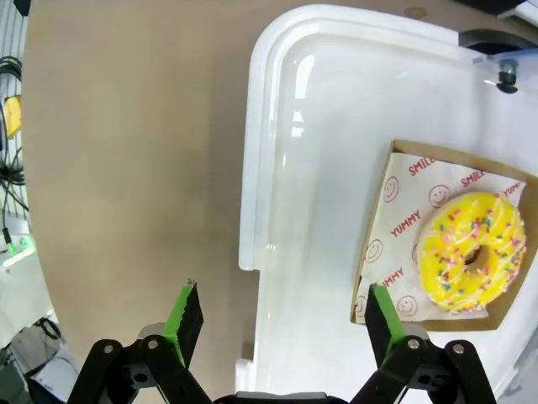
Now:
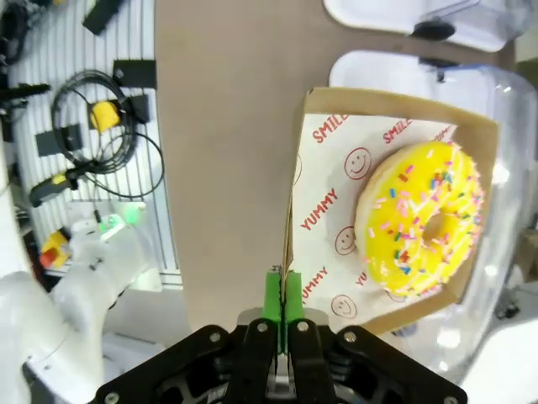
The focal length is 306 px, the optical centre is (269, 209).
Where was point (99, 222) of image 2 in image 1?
[8, 242]
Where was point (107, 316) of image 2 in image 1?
hidden
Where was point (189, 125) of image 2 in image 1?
[47, 142]
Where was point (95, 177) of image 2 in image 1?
[11, 187]
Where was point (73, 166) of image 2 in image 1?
out of view
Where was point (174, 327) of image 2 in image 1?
hidden
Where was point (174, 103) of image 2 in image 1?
[33, 106]
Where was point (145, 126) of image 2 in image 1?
hidden
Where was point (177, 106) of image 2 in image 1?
[36, 112]
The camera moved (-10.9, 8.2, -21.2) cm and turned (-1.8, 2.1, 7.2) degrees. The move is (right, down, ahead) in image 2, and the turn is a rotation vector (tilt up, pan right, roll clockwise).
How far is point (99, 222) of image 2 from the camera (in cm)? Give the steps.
In image 1: (8, 242)
Lens distortion: too large to triangulate
Depth by eye: about 61.0 cm
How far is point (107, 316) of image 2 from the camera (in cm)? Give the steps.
In image 1: hidden, so can't triangulate
Depth by eye: about 180.4 cm
